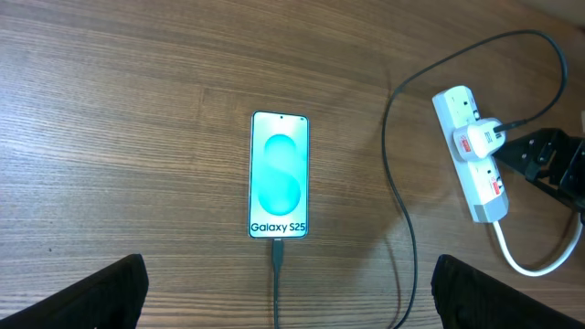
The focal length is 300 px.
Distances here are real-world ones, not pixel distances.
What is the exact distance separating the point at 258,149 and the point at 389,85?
0.720ft

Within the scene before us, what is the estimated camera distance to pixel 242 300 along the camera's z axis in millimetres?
324

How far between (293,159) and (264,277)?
0.139 m

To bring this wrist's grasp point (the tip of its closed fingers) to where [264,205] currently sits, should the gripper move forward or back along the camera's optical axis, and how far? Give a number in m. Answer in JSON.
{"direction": "forward", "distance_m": 0.242}

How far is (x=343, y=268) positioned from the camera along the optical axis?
368 mm

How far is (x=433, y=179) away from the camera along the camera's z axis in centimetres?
43.2

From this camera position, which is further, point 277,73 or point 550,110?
point 550,110

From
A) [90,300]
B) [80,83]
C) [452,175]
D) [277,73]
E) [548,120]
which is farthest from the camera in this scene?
[548,120]

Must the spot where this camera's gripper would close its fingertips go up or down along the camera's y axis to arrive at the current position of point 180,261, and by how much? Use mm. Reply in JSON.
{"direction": "down", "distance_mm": 67}

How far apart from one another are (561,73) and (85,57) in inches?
30.86

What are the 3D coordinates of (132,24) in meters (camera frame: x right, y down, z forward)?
(-0.174, -0.153, 0.319)

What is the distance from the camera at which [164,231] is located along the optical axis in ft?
1.003

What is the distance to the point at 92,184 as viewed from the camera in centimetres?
28.9

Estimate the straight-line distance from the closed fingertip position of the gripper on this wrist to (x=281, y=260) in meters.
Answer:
0.260

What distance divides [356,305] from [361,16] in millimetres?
392

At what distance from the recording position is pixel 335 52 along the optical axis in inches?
15.77

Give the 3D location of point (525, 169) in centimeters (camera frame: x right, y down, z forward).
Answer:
(29.9, 0.5, 37.8)

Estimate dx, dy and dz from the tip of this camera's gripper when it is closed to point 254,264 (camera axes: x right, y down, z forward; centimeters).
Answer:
(-4.2, 7.7, 23.7)

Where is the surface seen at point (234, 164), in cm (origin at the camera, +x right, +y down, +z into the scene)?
(-6.7, -0.1, 33.7)

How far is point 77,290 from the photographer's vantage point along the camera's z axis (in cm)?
6.8

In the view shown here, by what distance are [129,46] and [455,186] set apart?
46.8 cm

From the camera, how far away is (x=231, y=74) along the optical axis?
349 mm

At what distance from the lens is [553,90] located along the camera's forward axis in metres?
0.555

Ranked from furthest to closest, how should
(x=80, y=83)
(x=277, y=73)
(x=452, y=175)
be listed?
(x=452, y=175)
(x=277, y=73)
(x=80, y=83)

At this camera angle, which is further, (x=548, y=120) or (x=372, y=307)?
(x=548, y=120)

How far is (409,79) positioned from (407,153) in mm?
113
